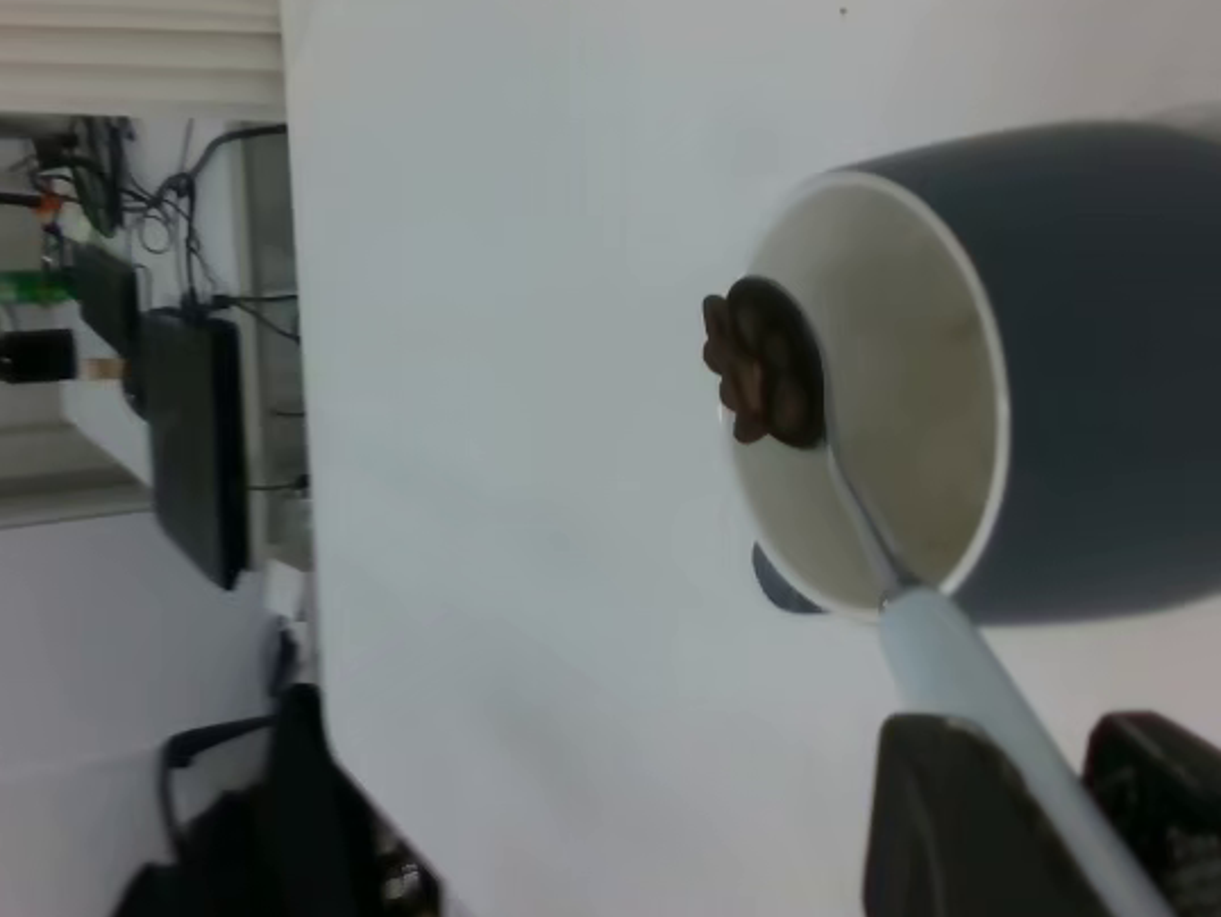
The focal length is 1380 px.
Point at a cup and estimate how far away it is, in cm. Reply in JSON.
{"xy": [1006, 291], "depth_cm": 20.5}
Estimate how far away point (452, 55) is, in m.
0.57
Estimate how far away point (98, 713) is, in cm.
297.0
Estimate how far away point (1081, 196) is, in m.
0.22
